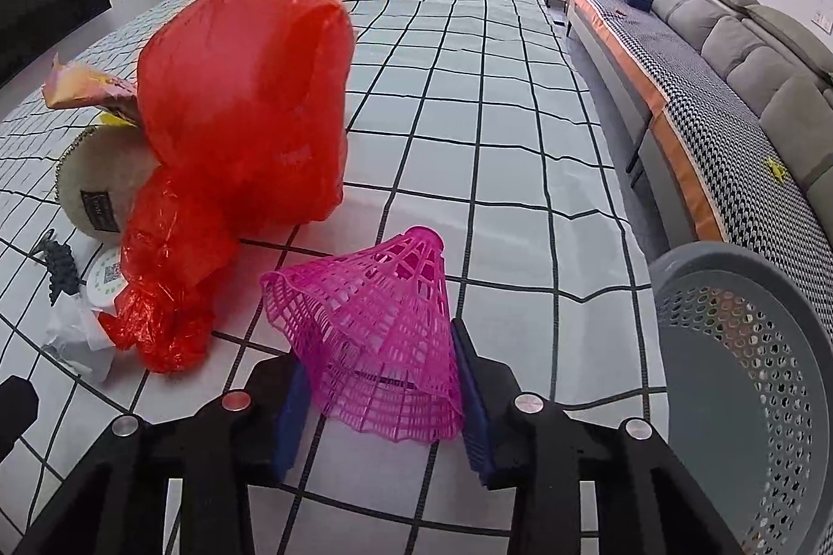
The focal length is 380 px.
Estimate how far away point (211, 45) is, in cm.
8.0
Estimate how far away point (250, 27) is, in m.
0.075
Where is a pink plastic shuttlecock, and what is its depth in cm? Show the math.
Pixel: (379, 336)
Edge pixels: (292, 350), (451, 332)
Size in pixels = √((451 - 292)² + (350 - 332)²) = 160 px
Real size ≈ 4.6 cm
Depth = focal length · real size / size in pixels = 380 · 4.6 / 160 = 10.9 cm
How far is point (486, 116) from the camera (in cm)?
22.3
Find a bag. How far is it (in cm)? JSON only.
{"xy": [251, 115], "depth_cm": 9.0}
